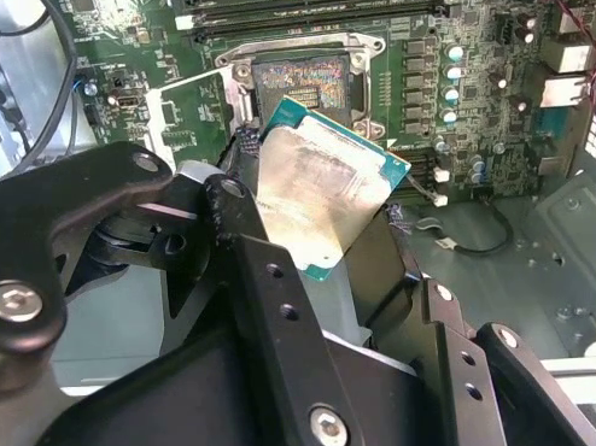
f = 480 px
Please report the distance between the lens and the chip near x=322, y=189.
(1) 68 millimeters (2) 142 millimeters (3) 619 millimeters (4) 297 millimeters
2
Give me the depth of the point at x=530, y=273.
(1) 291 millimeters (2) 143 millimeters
1
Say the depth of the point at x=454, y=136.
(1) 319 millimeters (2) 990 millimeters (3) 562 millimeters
1
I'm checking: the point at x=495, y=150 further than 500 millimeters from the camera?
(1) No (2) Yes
1
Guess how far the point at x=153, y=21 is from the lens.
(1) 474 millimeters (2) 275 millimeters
2
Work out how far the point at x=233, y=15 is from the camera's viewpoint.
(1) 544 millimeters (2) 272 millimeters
2
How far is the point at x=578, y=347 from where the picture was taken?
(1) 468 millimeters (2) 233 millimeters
2
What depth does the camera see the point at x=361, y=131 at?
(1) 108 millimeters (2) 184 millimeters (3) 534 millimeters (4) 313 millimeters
4
